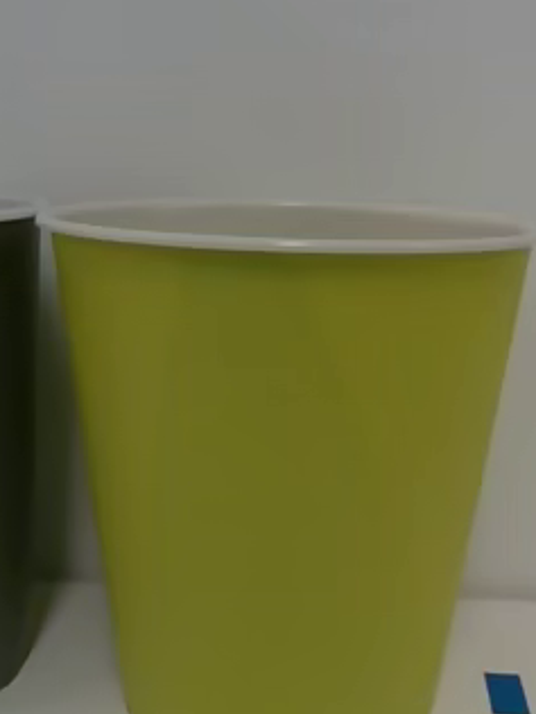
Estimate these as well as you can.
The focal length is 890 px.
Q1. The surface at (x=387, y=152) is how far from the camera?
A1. About 0.463 m.

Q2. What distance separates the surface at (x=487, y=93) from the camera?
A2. About 0.454 m.

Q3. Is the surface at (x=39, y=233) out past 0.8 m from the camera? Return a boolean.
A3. False

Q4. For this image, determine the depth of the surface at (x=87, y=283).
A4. About 0.326 m.

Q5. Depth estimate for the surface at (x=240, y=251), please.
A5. About 0.290 m.

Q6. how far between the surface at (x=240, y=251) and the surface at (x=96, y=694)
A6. About 0.253 m.

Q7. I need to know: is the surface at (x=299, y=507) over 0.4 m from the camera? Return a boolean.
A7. False

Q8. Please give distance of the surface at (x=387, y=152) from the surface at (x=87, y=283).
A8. About 0.201 m.

